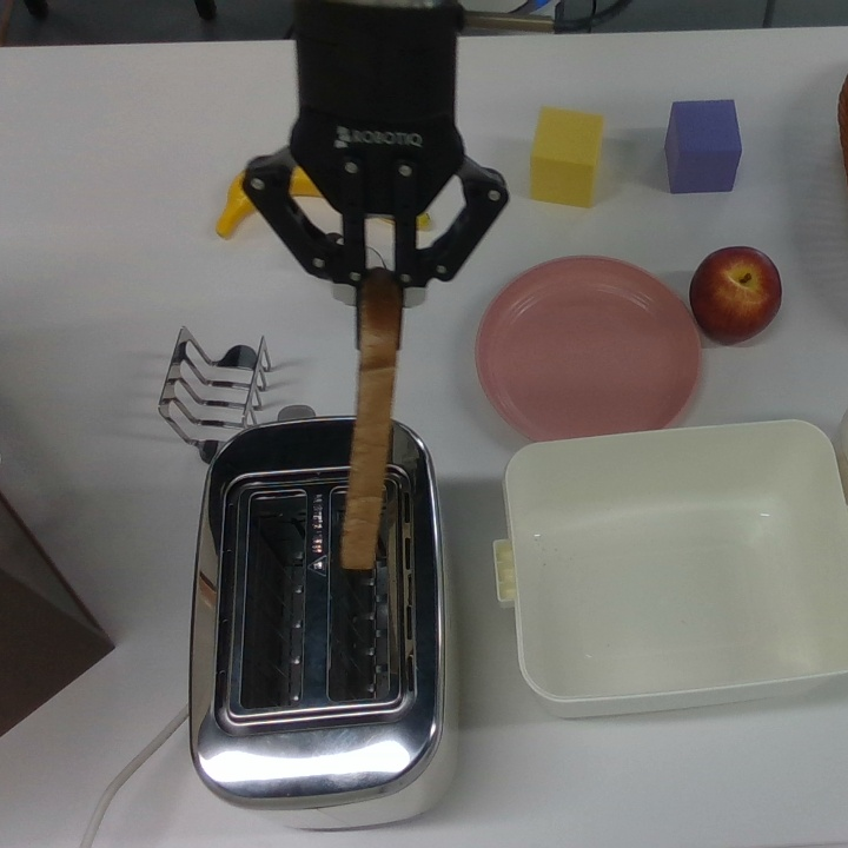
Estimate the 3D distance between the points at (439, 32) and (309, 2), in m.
0.060
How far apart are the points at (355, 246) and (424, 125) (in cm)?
7.0
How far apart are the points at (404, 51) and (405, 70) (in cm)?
0.8
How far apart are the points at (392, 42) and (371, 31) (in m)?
0.010
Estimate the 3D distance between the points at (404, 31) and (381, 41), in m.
0.011
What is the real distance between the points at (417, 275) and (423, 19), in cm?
13.1
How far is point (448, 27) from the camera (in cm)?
46.9
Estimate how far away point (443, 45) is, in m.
0.470
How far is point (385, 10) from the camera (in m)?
0.488
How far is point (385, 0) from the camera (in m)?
0.450
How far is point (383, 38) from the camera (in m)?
0.452
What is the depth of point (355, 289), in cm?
53.7
